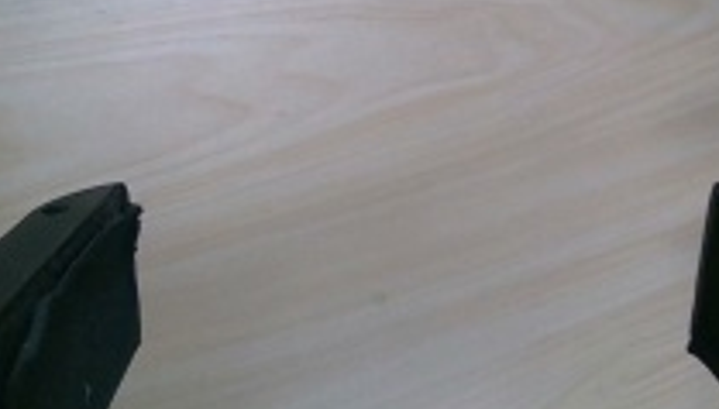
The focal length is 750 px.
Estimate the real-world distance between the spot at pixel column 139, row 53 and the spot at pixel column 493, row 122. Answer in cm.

Just about 15.3 cm.

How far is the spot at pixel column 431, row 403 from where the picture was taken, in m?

0.323 m.

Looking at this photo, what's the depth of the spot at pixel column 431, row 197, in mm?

Maybe 318 mm.

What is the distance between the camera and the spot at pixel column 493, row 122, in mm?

Depth: 329 mm.

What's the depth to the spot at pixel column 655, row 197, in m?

Close to 0.369 m.

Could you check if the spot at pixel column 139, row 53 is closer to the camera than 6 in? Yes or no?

no

